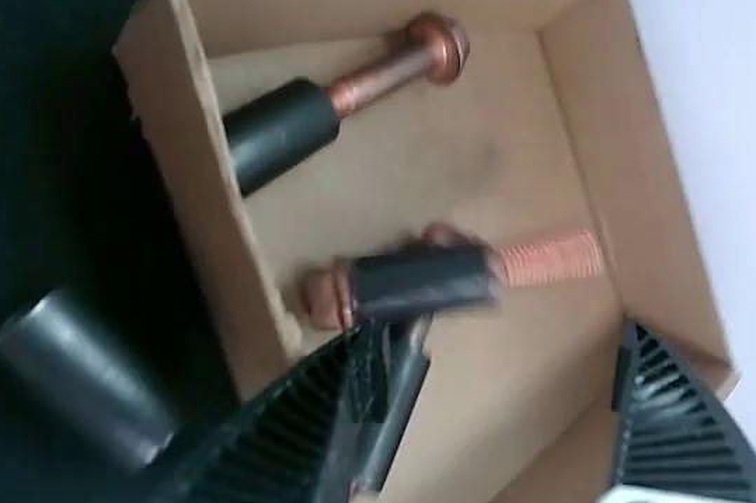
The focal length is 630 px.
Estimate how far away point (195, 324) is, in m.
0.136
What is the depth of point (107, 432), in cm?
10.8
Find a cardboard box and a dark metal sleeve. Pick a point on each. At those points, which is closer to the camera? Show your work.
Cardboard box: at (547, 140), depth ≈ 21.6 cm
Dark metal sleeve: at (277, 131), depth ≈ 13.3 cm
Depths: 13.3 < 21.6
Answer: dark metal sleeve
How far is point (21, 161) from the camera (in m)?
0.118
